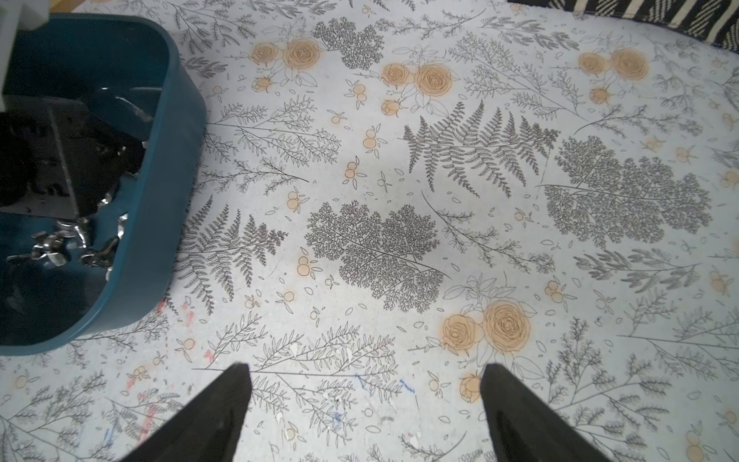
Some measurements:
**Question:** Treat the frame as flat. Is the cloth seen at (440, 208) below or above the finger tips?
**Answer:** above

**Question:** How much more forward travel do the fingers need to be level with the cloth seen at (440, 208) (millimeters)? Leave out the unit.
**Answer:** 164

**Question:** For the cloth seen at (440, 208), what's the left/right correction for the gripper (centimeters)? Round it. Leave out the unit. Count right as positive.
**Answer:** 7

